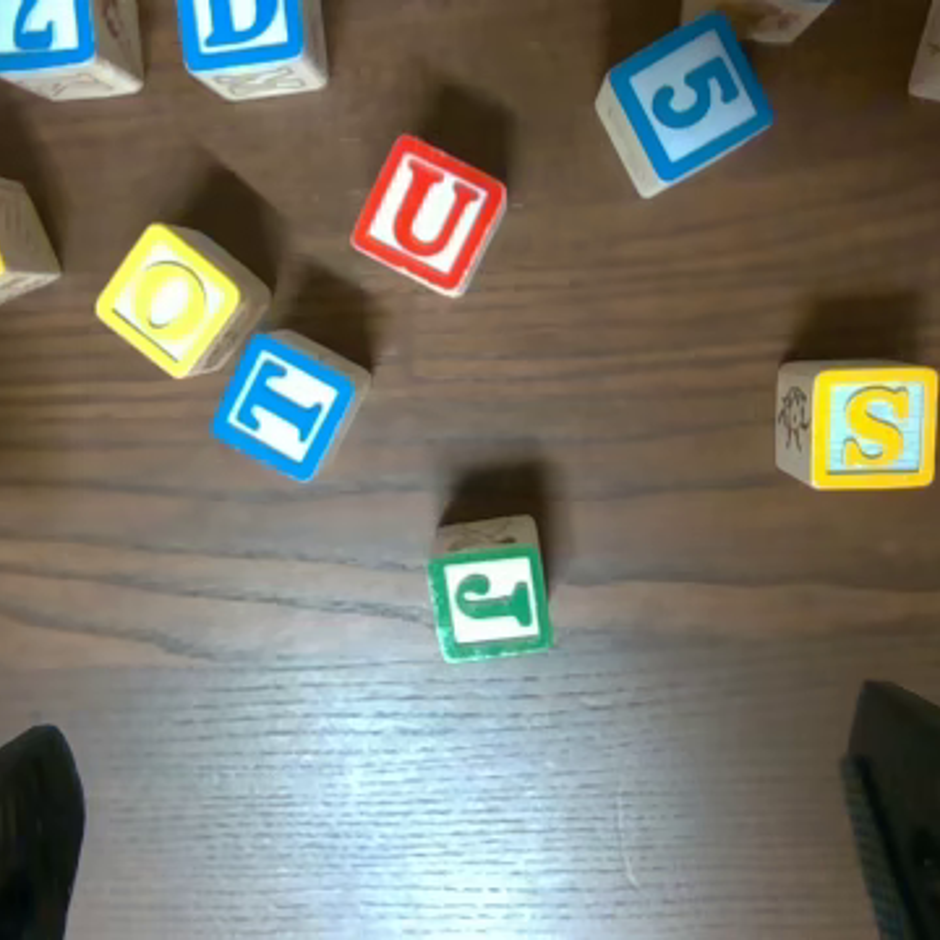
If the photo were rotated 90 degrees clockwise, which would be further left: the red-faced cube at (x=434, y=207) or the green-faced cube at (x=486, y=583)? the green-faced cube
Suppose the wrist-camera picture is spun 180 degrees. Of the red-faced cube at (x=434, y=207) or the green-faced cube at (x=486, y=583), which ends up closer to the image's top? the green-faced cube
